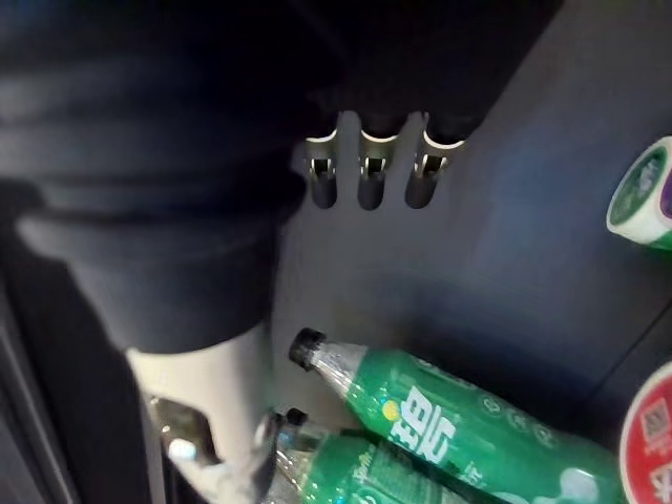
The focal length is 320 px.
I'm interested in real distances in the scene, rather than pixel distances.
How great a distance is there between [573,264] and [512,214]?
0.168 feet

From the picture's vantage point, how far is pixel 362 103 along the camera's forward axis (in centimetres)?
7.7

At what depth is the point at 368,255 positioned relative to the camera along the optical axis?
31.3cm

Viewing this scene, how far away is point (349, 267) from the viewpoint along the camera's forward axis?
1.079ft

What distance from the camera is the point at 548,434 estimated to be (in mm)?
179

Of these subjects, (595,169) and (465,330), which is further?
(465,330)

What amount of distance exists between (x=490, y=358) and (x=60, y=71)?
294 millimetres

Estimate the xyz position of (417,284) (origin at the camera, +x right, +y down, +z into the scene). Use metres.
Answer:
(0.081, 0.017, 0.287)

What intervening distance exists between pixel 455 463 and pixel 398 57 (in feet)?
0.653

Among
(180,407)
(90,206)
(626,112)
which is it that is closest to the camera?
(90,206)

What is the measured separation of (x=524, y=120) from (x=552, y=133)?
0.020 meters

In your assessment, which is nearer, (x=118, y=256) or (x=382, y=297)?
(x=118, y=256)

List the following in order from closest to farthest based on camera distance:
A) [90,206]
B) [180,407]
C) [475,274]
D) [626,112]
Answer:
[90,206] < [180,407] < [626,112] < [475,274]

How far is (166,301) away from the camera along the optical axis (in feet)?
0.201

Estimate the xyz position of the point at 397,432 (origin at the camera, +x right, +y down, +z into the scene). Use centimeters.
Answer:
(4.1, 10.0, 19.0)

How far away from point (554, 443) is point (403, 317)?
14.5 centimetres

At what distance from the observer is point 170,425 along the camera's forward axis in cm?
8.1

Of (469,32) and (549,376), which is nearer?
(469,32)

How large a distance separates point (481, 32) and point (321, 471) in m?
0.214

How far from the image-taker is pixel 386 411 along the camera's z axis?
0.192m

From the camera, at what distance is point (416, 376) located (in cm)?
19.5

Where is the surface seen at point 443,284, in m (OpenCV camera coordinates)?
(0.099, 0.016, 0.272)

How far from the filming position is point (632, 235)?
16.2 cm
